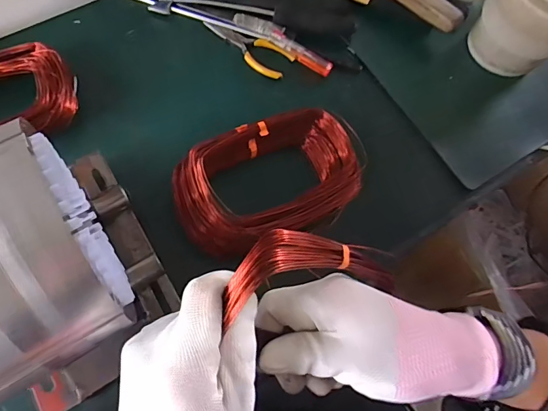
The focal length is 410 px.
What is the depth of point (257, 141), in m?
0.397
